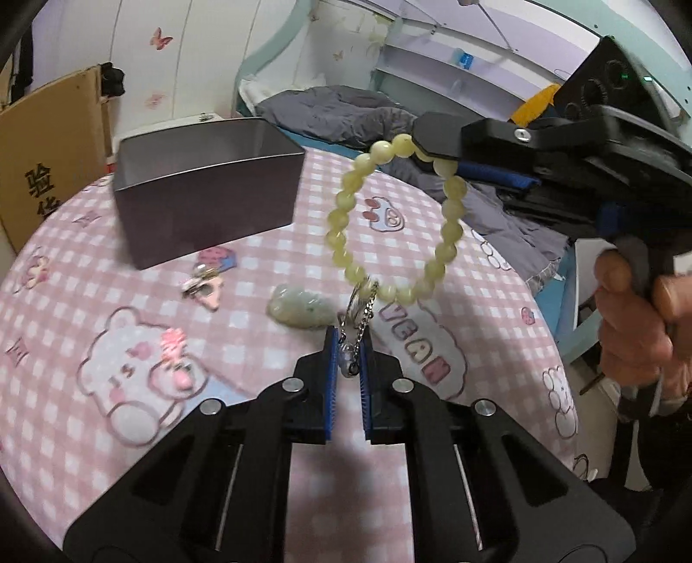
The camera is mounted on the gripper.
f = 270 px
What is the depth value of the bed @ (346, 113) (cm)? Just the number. 115.2
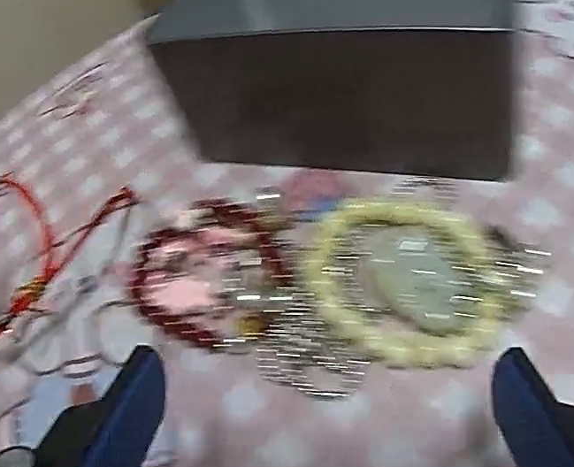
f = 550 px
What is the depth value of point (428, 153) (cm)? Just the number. 19.6
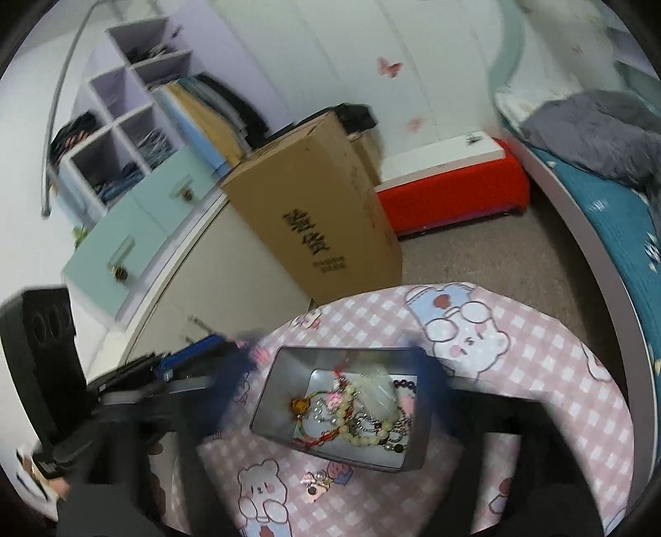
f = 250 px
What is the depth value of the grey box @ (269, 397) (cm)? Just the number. 21.7
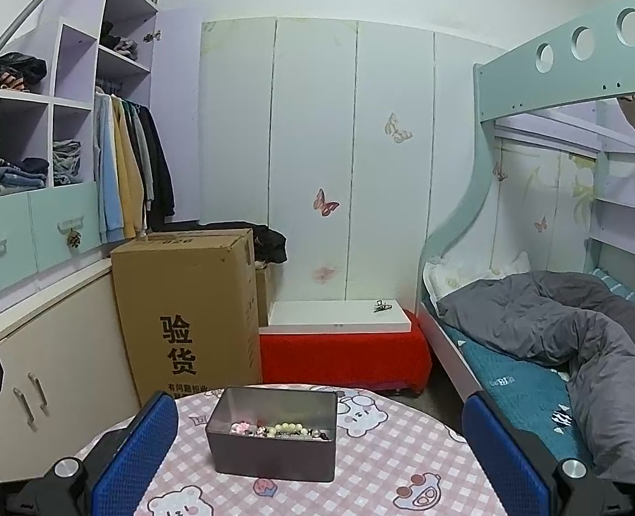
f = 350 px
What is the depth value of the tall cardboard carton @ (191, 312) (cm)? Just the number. 105.9
